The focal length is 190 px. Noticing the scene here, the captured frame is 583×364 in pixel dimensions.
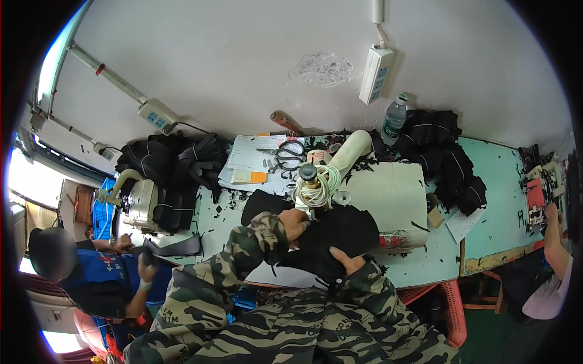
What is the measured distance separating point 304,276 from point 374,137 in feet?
1.72

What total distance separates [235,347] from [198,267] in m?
0.16

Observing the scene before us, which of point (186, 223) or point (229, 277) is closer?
point (229, 277)

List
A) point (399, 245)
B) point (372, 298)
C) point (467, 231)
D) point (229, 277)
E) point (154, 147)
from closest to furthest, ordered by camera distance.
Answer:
point (229, 277) → point (372, 298) → point (399, 245) → point (467, 231) → point (154, 147)

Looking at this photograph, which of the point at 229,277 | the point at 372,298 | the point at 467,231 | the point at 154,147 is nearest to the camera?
the point at 229,277

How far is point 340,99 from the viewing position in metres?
0.49

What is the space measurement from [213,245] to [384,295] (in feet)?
1.96

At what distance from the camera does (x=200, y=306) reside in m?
0.23

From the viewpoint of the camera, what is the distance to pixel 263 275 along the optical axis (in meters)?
0.59

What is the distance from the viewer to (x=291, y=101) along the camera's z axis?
1.695 ft

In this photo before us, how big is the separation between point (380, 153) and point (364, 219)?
28.2 centimetres

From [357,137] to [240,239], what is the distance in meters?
0.31

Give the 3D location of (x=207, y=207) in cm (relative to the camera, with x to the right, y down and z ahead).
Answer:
(-36.4, 4.6, 69.7)

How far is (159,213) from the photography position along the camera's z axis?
0.63 meters

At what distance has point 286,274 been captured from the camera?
559 millimetres

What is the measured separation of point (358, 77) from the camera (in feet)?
1.26

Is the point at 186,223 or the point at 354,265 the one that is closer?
the point at 354,265

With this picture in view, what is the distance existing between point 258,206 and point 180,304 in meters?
0.40

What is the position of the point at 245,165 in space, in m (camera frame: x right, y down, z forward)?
(-0.189, -0.116, 0.668)

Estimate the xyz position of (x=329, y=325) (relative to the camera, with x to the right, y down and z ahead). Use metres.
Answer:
(0.049, 0.196, 0.231)

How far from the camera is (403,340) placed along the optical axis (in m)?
0.22

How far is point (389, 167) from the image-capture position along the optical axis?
0.44 m

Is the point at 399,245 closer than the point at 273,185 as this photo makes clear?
Yes
